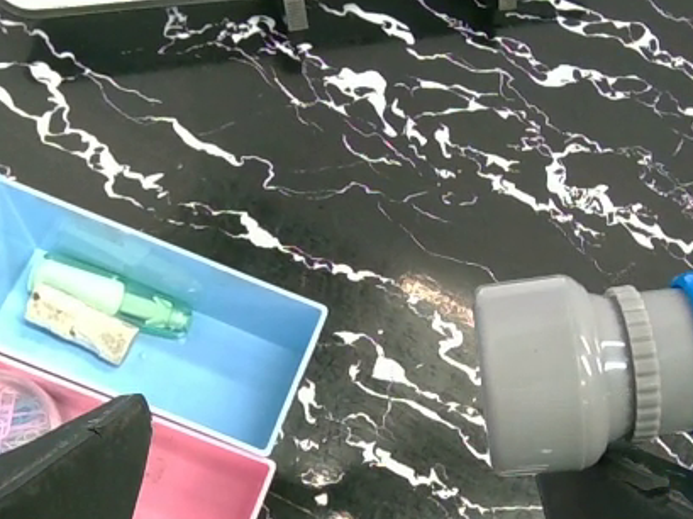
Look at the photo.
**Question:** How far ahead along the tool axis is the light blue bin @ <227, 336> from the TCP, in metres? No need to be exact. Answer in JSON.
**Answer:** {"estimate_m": 0.15}

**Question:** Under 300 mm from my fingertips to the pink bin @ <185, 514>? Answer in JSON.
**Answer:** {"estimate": true}

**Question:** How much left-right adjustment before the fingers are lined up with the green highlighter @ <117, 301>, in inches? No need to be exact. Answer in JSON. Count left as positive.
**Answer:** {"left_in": 5}

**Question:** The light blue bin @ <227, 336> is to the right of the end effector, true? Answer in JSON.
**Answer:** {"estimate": false}

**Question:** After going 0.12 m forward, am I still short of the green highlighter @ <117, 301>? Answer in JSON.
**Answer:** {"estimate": true}

